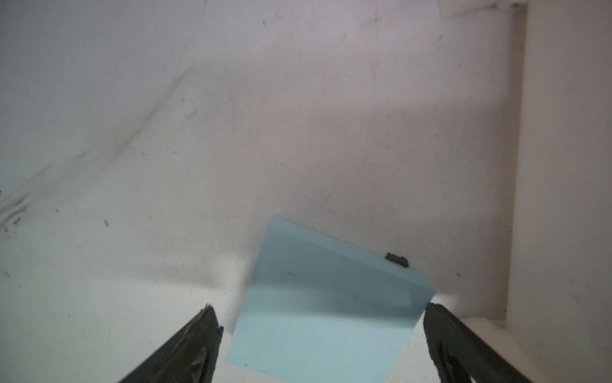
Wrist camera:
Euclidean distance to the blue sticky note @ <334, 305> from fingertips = 1 centimeter.
